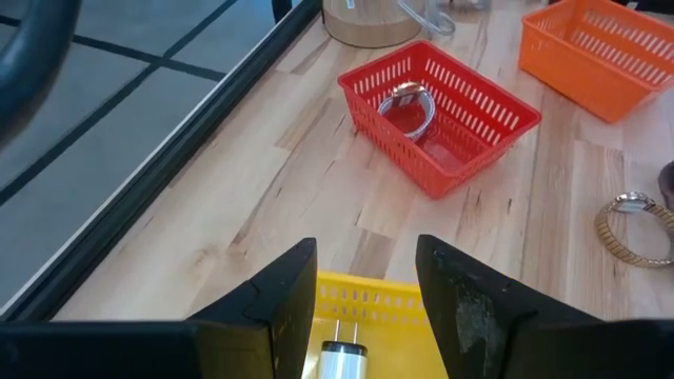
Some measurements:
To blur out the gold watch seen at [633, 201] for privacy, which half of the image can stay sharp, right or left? left
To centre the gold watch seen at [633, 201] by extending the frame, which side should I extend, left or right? right
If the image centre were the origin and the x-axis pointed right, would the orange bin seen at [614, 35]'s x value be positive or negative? positive
